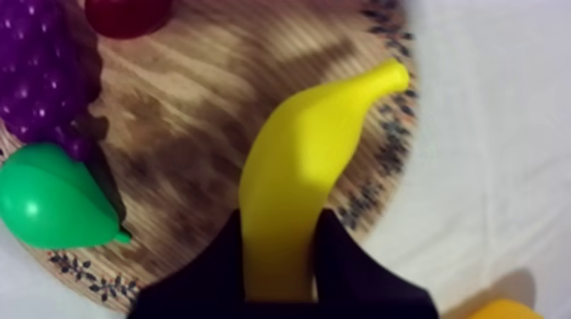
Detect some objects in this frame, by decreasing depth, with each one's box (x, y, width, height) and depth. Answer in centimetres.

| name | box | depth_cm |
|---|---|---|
| round wooden plate | [26, 0, 390, 311] | 18.1 |
| green toy pear | [0, 143, 130, 106] | 12.9 |
| purple toy grapes | [0, 0, 91, 160] | 12.4 |

